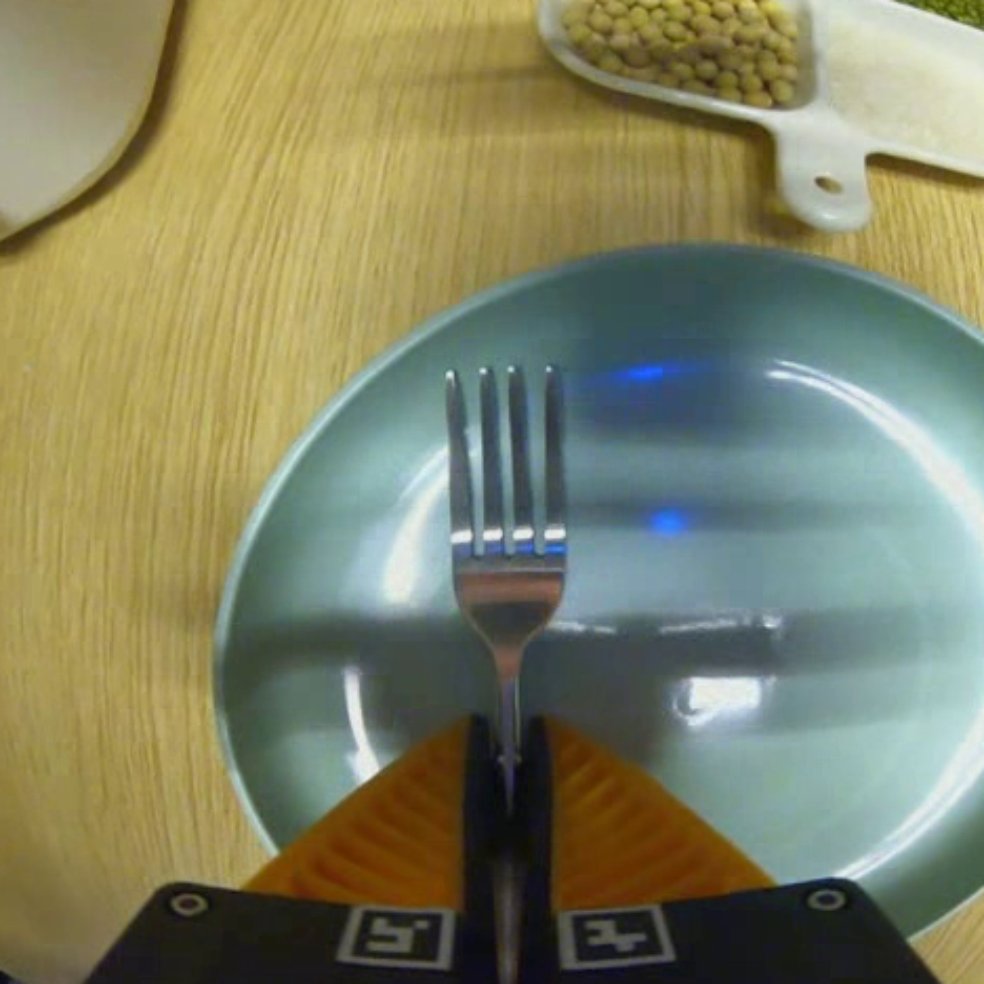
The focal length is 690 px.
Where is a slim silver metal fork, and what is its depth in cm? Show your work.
Pixel: (507, 551)
Edge pixels: (455, 586), (565, 582)
Apparent size = √((565 − 455)² + (586 − 582)²) = 110 px
Actual size ≈ 2.3 cm
Distance = focal length × actual size ÷ apparent size = 690 × 2.3 ÷ 110 = 14.4 cm
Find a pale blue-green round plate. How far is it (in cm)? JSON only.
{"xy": [835, 640], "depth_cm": 14.3}
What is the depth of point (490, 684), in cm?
15.1
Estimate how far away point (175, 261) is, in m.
0.186
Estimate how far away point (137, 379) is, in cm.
18.3
